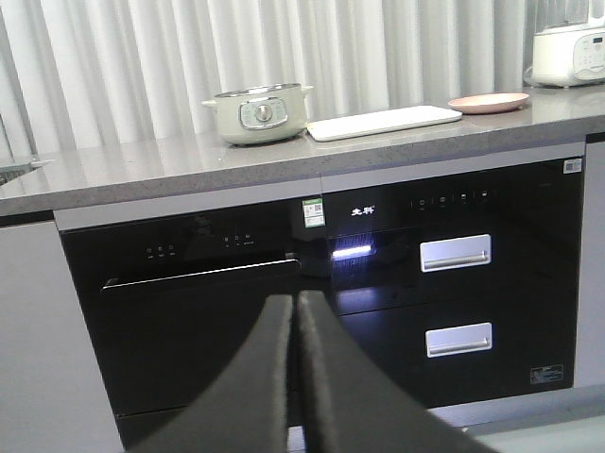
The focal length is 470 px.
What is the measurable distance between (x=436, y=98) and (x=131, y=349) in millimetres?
1233

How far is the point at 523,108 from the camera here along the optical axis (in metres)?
1.210

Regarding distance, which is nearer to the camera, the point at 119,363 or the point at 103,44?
the point at 119,363

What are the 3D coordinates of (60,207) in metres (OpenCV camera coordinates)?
(-0.492, -0.002, 1.009)

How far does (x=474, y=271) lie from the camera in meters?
1.112

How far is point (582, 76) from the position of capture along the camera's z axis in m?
1.388

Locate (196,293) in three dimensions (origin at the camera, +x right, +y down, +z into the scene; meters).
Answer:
(-0.212, 0.191, 1.054)

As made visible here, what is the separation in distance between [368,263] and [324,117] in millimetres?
693

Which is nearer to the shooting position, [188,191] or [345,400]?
[345,400]

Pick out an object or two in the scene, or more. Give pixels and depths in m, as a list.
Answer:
- tray (383, 121): 1.252 m

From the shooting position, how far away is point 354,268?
1076mm

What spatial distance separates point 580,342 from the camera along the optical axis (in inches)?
46.72

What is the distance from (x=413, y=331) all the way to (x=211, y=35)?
1.099 metres

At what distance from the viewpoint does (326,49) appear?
61.39 inches

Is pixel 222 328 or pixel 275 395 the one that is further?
pixel 222 328

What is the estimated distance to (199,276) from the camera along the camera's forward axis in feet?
3.435

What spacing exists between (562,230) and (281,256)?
65.0 cm

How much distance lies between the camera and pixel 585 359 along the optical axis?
47.40 inches
